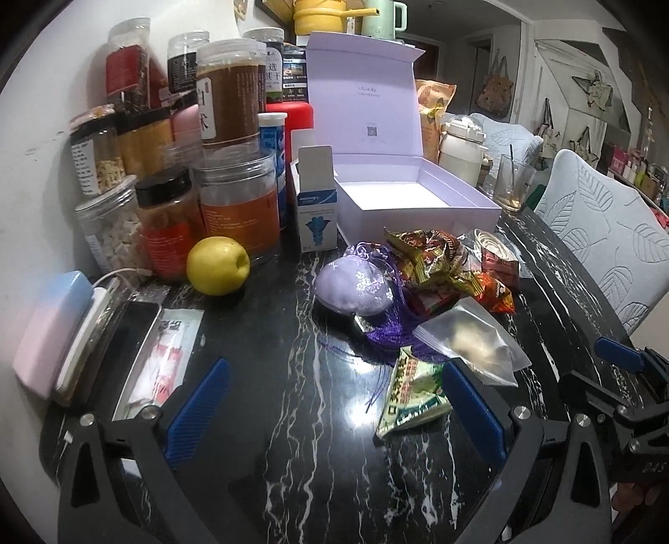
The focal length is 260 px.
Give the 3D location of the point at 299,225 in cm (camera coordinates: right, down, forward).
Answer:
(-3.5, -6.0, 25.8)

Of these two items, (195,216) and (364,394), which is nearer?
(364,394)

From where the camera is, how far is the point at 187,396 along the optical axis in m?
0.073

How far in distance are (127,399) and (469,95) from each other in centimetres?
364.0

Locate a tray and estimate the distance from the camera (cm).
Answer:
[138, 352], 15.3 cm

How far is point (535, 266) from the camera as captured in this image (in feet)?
0.977

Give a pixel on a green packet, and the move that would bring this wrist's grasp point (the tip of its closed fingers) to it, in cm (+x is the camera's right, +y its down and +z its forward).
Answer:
(414, 393), offset (5.3, 3.7, 1.9)

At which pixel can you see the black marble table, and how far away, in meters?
[293,398], 0.162 meters

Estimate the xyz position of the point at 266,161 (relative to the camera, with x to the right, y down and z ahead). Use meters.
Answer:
(-0.060, -0.109, 0.207)

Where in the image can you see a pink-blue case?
(54, 331)

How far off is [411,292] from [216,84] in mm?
248

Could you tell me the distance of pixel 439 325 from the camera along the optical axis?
0.183 m

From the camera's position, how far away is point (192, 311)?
0.690 ft

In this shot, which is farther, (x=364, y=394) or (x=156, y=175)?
(x=156, y=175)

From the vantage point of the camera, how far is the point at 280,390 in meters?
0.166

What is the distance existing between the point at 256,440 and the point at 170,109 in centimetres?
37.0

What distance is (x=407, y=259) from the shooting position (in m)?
0.218

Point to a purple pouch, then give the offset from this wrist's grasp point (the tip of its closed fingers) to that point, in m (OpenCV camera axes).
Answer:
(353,289), offset (0.016, -0.030, 0.069)

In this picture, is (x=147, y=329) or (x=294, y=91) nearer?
(x=147, y=329)

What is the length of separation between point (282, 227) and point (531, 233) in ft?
1.481

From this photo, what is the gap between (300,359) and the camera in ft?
0.610

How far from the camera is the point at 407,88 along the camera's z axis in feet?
1.270

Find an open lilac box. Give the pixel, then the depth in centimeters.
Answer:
(418,197), 41.7 centimeters
